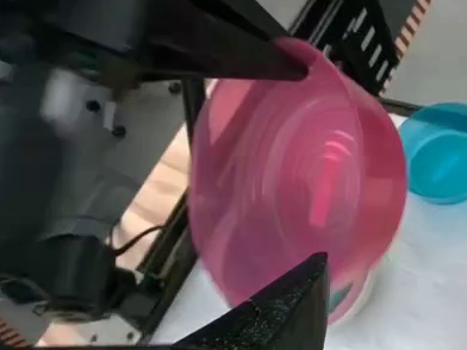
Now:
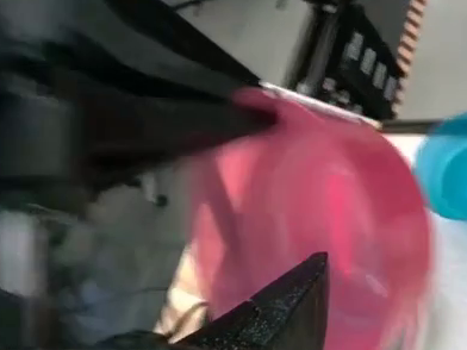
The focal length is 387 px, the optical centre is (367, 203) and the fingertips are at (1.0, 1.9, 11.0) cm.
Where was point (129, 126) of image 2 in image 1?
[186, 31]
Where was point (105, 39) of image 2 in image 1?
out of view
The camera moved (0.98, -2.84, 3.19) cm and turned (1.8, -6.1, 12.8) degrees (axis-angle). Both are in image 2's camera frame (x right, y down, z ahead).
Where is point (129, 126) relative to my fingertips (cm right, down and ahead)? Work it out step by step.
In image 1: (186, 31)
Lens distortion: small
Without the rotation = (186, 31) rotated by (-1.8, 6.1, -12.8) degrees = (206, 90)
Shift in x = 206 - 129 = 77 px
Pixels from centre = 206 - 367 = -161 px
Depth = (focal length * move right - pixels from centre * move ahead) / shift = (387 * 0.98 - (-161) * 3.19) / 77 = (379.26 - (-513.59)) / 77 = 892.85 / 77 = 11.6 cm
Right of the camera = (x - centre x) * depth / focal length = (129 - 367) * 11.6 / 387 = -7.1 cm
Down from the camera = (y - centre y) * depth / focal length = (126 - 203) * 11.6 / 387 = -2.3 cm
Offset = (right, down, depth) - fingertips = (-7.1, -2.3, 11.6) - (1.0, 1.9, 11.0) = (-8.1, -4.2, 0.6) cm
Between the fingers? no
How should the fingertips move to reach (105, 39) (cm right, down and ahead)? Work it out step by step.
In image 1: out of view, so can't triangulate
Estimated depth ≈ 11.7 cm
Right of the camera = (x - centre x) * depth / focal length = (105 - 367) * 11.7 / 387 = -7.9 cm
Down from the camera = (y - centre y) * depth / focal length = (39 - 203) * 11.7 / 387 = -5.0 cm
Offset = (right, down, depth) - fingertips = (-7.9, -5.0, 11.7) - (1.0, 1.9, 11.0) = (-8.9, -6.9, 0.7) cm
Between the fingers? no
